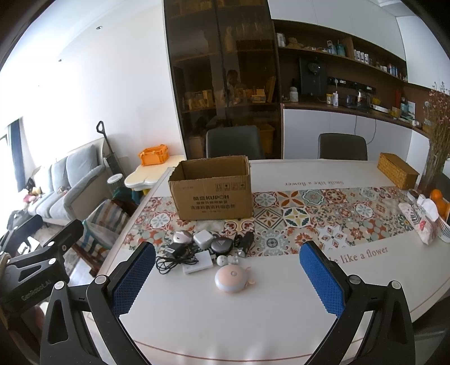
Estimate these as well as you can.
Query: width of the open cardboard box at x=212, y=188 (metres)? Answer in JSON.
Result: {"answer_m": 0.236}
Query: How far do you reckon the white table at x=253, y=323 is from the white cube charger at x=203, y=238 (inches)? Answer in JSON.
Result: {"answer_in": 9.9}
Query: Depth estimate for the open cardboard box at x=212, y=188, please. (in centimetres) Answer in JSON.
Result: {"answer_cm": 48.1}
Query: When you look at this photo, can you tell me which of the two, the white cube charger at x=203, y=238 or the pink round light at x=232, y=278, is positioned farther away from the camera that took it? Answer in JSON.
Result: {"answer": "white cube charger"}
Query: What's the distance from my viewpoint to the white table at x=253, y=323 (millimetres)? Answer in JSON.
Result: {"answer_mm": 273}
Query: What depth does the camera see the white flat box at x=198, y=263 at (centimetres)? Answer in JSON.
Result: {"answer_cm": 39.7}
